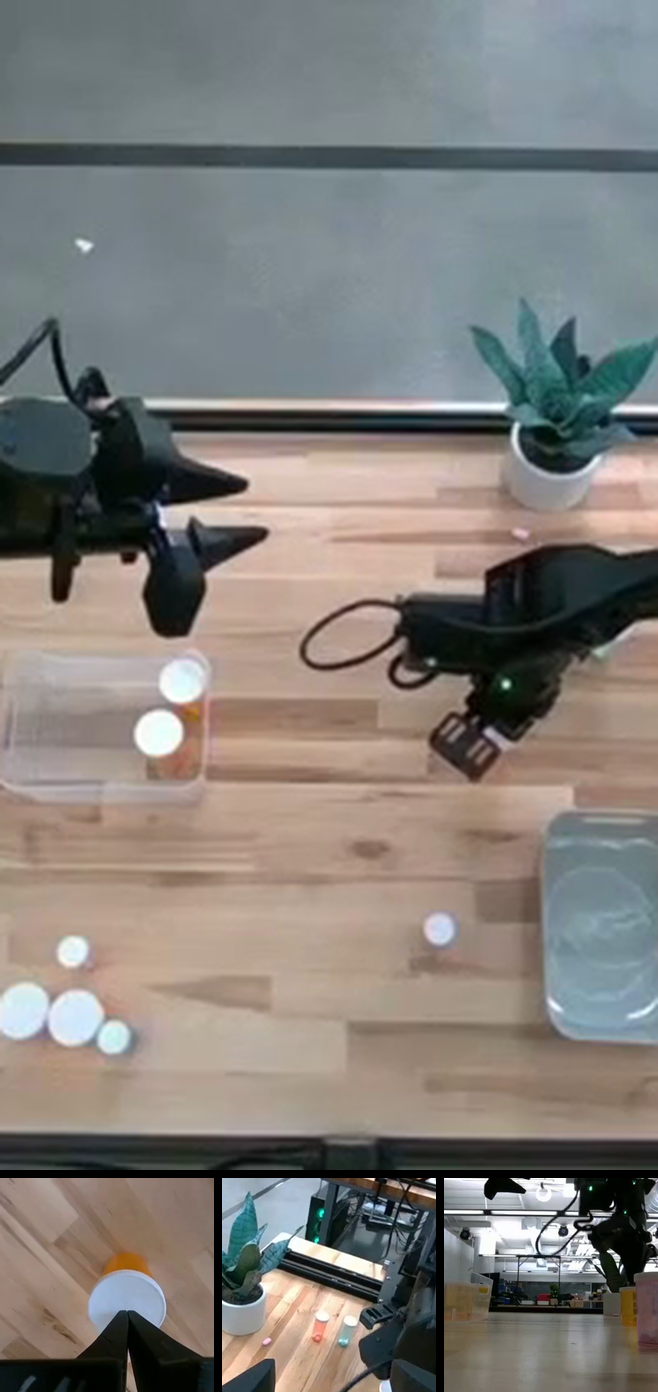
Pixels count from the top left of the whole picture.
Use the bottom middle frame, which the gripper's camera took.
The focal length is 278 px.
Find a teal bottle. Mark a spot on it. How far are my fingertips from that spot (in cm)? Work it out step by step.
Where the fingertips would meet: pixel (338, 1373), depth ≈ 11.0 cm
Teal bottle: pixel (348, 1332), depth ≈ 54.7 cm
Ahead = object depth - fingertip depth = 54.7 - 11.0 = 43.7 cm
Right of the fingertips ≈ 6.0 cm
Down from the fingertips ≈ -0.4 cm
Distance = √(ahead² + right² + down²) = √(43.7² + 6.0² + (-0.4)²) = 44.1 cm
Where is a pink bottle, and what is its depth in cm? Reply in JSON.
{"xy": [320, 1327], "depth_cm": 53.7}
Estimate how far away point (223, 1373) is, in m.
0.47
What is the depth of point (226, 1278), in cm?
45.9
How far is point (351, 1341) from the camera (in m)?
0.58
